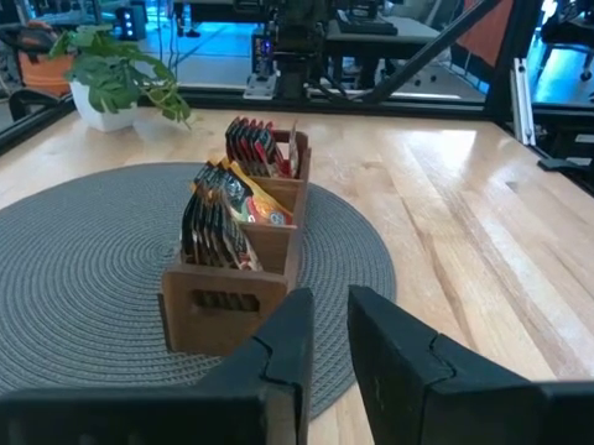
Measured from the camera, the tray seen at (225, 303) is 0.233 meters away.
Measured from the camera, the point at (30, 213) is 0.368 meters away.
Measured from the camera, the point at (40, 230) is 0.344 meters away.
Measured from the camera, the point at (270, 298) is 0.226 meters away.
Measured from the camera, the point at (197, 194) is 0.242 meters away.
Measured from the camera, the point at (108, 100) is 0.514 meters away.
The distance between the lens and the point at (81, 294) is 0.281 meters.
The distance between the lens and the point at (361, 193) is 0.426 meters.
